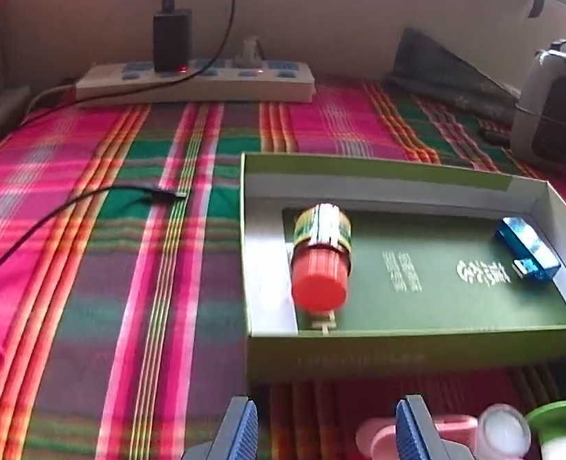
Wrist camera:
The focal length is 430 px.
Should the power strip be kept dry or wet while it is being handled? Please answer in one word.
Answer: Dry
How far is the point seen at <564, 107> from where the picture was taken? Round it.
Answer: 14 inches.
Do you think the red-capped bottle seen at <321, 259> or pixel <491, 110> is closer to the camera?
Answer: The red-capped bottle seen at <321, 259>.
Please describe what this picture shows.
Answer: The picture shows a shallow green box holding a red-capped bottle and a shiny blue object on a colourful striped cloth, with a power strip behind it and gripper fingers at the lower edge.
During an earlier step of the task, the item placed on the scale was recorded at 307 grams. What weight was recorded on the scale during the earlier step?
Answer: The recorded weight was 307 grams.
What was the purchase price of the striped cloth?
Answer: The price of the cloth cannot be determined from the photo.
